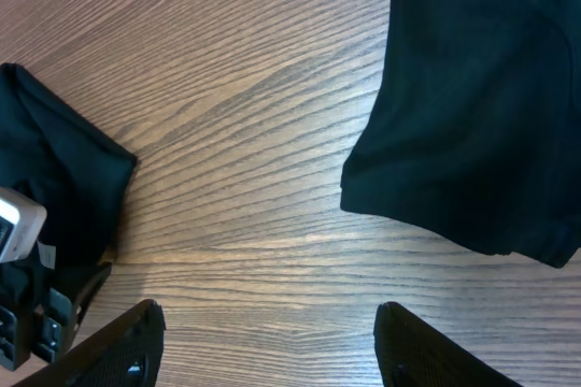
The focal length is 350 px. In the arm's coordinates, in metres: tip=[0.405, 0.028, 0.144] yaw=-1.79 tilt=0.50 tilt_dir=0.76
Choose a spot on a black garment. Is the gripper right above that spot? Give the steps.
Black garment: at (480, 162)
Spot straight below the gripper: (362, 213)
Gap right in the picture ≈ 0.064 m
Gap up in the picture ≈ 0.036 m
Picture right, in the arm's axes = (cos(yaw), sin(yaw)) = (cos(-1.79), sin(-1.79)) = (-0.217, -0.976)
Picture up, in the arm's axes = (-sin(yaw), cos(yaw)) = (0.976, -0.217)
Move = gap right × picture right + gap up × picture up = 0.064 × (-0.217, -0.976) + 0.036 × (0.976, -0.217) = (0.021, -0.070) m
New position = tip + move = (0.405, 0.028) + (0.021, -0.070) = (0.426, -0.042) m
Length of the move = √(0.021² + (-0.070)²) = 0.073 m
Lined up (within 0.02 m)? 0.073 ≥ 0.02, so no
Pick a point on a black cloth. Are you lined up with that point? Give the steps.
Black cloth: at (32, 149)
Spot straight below the gripper: (362, 213)
Gap right in the picture ≈ -0.323 m
Gap up in the picture ≈ 0.036 m
Picture right, in the arm's axes = (cos(yaw), sin(yaw)) = (cos(-1.79), sin(-1.79)) = (-0.217, -0.976)
Picture up, in the arm's axes = (-sin(yaw), cos(yaw)) = (0.976, -0.217)
Move = gap right × picture right + gap up × picture up = -0.323 × (-0.217, -0.976) + 0.036 × (0.976, -0.217) = (0.105, 0.307) m
New position = tip + move = (0.405, 0.028) + (0.105, 0.307) = (0.510, 0.335) m
Length of the move = √(0.105² + 0.307²) = 0.324 m
Lined up (within 0.02 m)? 0.324 ≥ 0.02, so no
